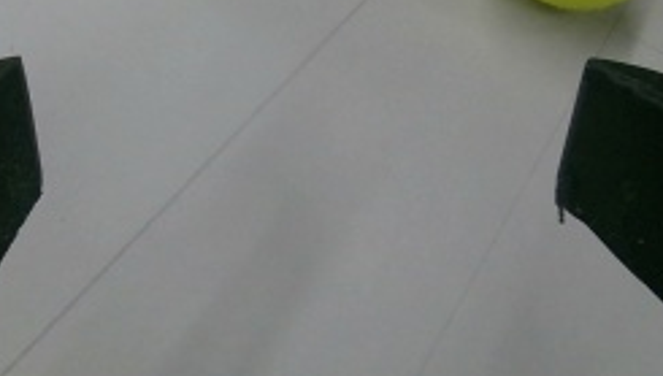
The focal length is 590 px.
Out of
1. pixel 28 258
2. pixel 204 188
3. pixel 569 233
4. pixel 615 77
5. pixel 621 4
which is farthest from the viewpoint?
pixel 621 4

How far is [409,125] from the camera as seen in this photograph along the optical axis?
223 millimetres

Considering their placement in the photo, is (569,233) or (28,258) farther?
(569,233)

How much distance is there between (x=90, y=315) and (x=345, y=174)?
95mm

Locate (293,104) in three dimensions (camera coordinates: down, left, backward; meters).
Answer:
(-0.031, 0.014, -0.217)

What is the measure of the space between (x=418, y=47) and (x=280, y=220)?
9.9 centimetres

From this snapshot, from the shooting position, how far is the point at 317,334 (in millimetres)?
180

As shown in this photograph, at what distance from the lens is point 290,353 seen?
17.6 centimetres

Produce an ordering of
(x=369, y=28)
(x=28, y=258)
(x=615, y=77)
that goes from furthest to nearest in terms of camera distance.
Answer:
(x=369, y=28)
(x=28, y=258)
(x=615, y=77)

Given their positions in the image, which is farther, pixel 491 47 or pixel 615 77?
pixel 491 47

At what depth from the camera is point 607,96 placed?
7.5cm

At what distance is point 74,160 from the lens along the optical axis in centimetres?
18.8

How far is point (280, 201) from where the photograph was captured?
0.198 metres

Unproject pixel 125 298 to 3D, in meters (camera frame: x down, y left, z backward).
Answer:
(0.033, 0.061, -0.172)

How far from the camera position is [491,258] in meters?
0.204

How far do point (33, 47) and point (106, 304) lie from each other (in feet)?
0.344

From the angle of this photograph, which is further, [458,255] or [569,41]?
[569,41]

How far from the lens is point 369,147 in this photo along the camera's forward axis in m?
0.215

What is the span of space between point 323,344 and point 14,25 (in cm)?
16.3

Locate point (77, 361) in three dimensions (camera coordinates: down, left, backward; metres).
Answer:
(0.049, 0.071, -0.161)

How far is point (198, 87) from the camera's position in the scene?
21.2 centimetres

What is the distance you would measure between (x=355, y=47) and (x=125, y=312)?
0.440 ft

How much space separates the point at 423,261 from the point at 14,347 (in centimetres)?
12.6
